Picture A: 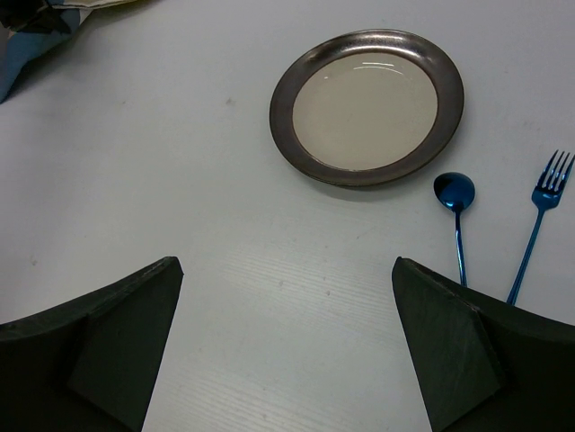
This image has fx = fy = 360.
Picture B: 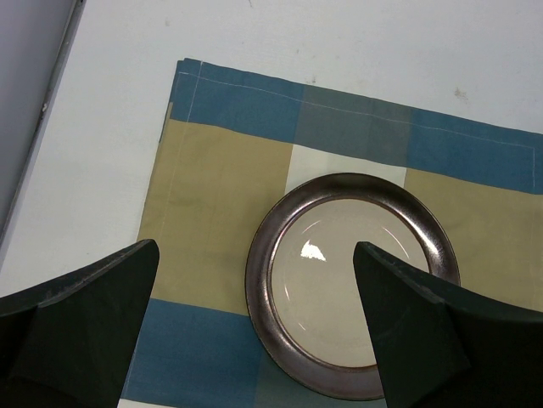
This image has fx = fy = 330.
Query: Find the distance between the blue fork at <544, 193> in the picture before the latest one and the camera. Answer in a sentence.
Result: The camera's distance to the blue fork at <544, 193> in the picture before the latest one comes out to 34.8 cm.
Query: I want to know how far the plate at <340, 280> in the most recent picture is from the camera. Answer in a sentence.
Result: Along the camera's viewing axis, the plate at <340, 280> in the most recent picture is 34.8 cm out.
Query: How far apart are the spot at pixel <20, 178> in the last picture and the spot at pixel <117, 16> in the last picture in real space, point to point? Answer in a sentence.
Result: The direct distance between the spot at pixel <20, 178> in the last picture and the spot at pixel <117, 16> in the last picture works out to 22.0 cm.
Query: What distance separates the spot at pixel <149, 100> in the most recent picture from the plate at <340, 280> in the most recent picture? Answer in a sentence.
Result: The vector from the spot at pixel <149, 100> in the most recent picture to the plate at <340, 280> in the most recent picture has a length of 29.0 cm.
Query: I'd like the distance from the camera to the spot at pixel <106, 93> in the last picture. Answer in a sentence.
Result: The spot at pixel <106, 93> in the last picture appears at a camera distance of 37.2 cm.
